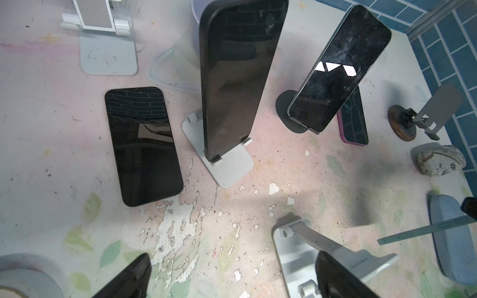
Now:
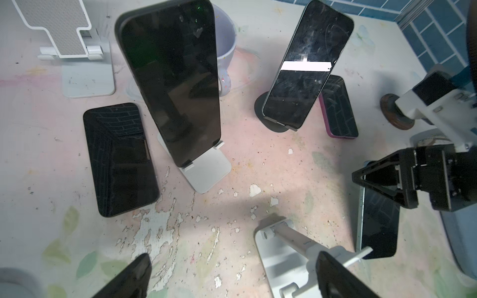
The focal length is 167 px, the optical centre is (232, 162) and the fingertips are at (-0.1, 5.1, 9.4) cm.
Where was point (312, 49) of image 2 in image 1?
[347, 55]
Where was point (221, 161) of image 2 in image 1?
[244, 157]
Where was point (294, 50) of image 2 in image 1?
[330, 53]
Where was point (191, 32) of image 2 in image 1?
[263, 28]
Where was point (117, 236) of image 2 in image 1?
[140, 227]
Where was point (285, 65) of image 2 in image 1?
[318, 67]
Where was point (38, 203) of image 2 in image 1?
[57, 186]
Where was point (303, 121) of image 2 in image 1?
[326, 125]
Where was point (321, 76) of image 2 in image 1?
[351, 83]
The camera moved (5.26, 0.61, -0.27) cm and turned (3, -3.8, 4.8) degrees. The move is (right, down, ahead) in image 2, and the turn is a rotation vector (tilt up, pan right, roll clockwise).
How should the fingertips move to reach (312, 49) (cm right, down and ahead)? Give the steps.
Same point in image 1: (347, 55)
Lens distortion: small
Without the rotation = (347, 55) rotated by (-3, 3.8, -4.8) degrees = (350, 53)
Shift in x = 350 − 312 = 38 px
Pixels from centre = 350 − 232 = 118 px
Depth = (focal length × move right − pixels from centre × move ahead) / shift = (167 × 5.26 − 118 × (-0.27)) / 38 = (878.42 − (-31.86)) / 38 = 910.28 / 38 = 24.0 cm
Right of the camera ≈ 11.5 cm
Down from the camera ≈ -15.3 cm
Offset = (right, down, depth) − fingertips = (11.5, -15.3, 24.0) − (-0.1, 5.1, 9.4) = (11.6, -20.4, 14.6) cm
Is that point where the fingertips would close? no
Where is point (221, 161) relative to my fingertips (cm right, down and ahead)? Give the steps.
Same point in image 1: (244, 157)
Lens distortion: small
Without the rotation = (244, 157) rotated by (-3, 3.8, -4.8) degrees = (255, 164)
Shift in x = 255 − 221 = 34 px
Pixels from centre = 255 − 232 = 23 px
Depth = (focal length × move right − pixels from centre × move ahead) / shift = (167 × 5.26 − 23 × (-0.27)) / 34 = (878.42 − (-6.21)) / 34 = 884.63 / 34 = 26.0 cm
Right of the camera = (x − centre x) × depth / focal length = (221 − 232) × 26.0 / 167 = -1.7 cm
Down from the camera = (y − centre y) × depth / focal length = (161 − 162) × 26.0 / 167 = -0.2 cm
Offset = (right, down, depth) − fingertips = (-1.7, -0.2, 26.0) − (-0.1, 5.1, 9.4) = (-1.6, -5.3, 16.6) cm
Is that point where the fingertips would close? no
